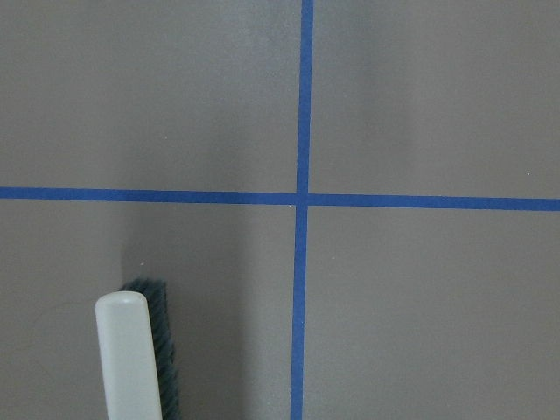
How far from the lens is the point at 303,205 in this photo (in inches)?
13.15

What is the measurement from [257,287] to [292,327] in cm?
4.4

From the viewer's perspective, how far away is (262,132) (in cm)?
33.4

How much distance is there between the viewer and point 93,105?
0.338 m

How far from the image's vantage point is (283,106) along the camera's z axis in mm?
333

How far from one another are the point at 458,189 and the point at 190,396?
0.280 meters

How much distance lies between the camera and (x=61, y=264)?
1.117 feet

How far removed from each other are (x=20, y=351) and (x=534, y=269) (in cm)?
43.4

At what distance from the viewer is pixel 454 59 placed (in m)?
0.329

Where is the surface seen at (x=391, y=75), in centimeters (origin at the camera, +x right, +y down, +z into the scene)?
(9.0, -10.9, 33.0)

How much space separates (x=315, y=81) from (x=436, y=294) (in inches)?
7.90

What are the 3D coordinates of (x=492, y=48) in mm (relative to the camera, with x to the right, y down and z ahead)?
(171, -130, 328)

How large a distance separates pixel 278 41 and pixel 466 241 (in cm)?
22.5

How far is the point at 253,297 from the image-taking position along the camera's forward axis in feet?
1.103

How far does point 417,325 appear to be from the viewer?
13.07 inches

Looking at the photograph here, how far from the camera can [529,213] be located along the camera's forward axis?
32.8cm

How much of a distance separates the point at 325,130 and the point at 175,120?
0.125 meters

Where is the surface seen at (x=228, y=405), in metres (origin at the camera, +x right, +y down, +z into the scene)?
(-0.044, 0.164, 0.338)
